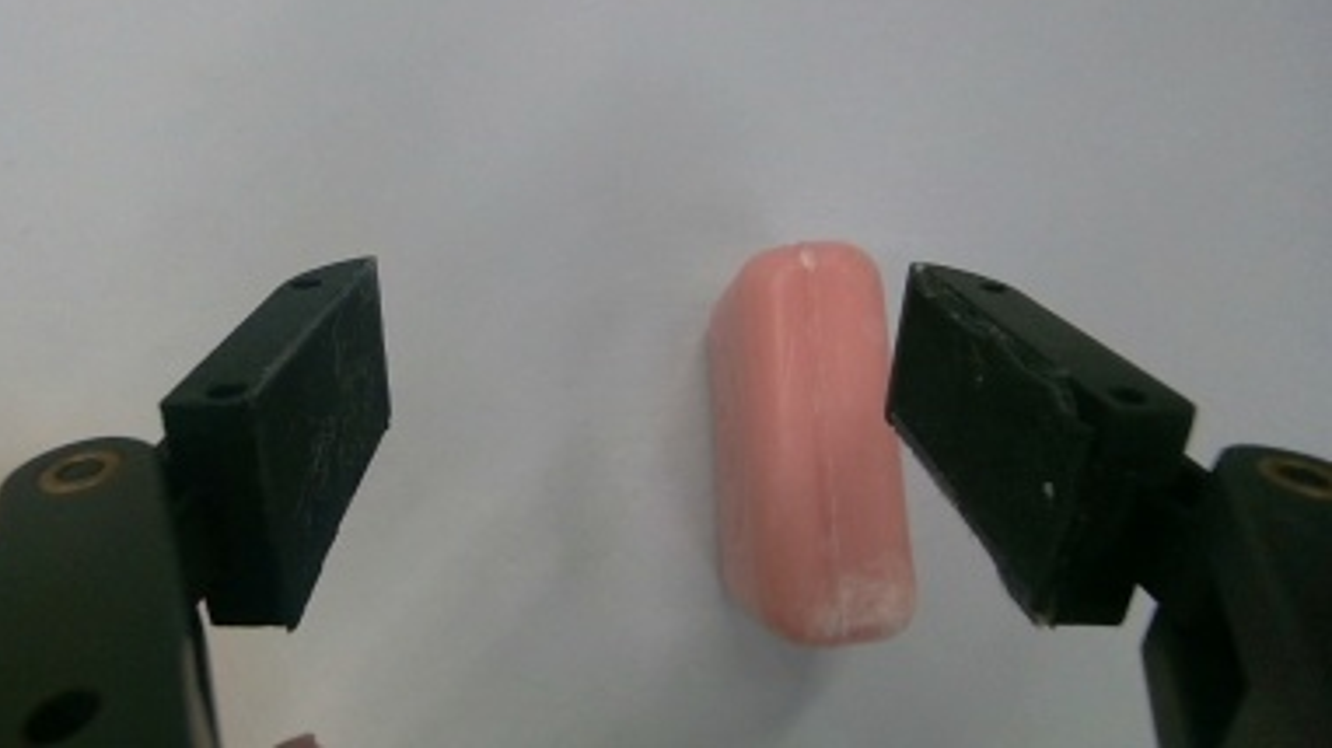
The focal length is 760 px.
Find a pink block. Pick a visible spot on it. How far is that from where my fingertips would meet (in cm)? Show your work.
Where the fingertips would meet: at (624, 296), depth ≈ 10.8 cm
Pink block: at (809, 435), depth ≈ 14.4 cm
Forward = object depth - fingertip depth = 14.4 - 10.8 = 3.6 cm
Right of the fingertips ≈ 3.7 cm
Down from the fingertips ≈ 2.5 cm
Total distance = sqrt(forward^2 + right^2 + down^2) = sqrt(3.6^2 + 3.7^2 + 2.5^2) = 5.7 cm
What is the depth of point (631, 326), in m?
0.20
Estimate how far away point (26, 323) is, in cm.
20.4
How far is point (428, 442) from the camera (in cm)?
19.7
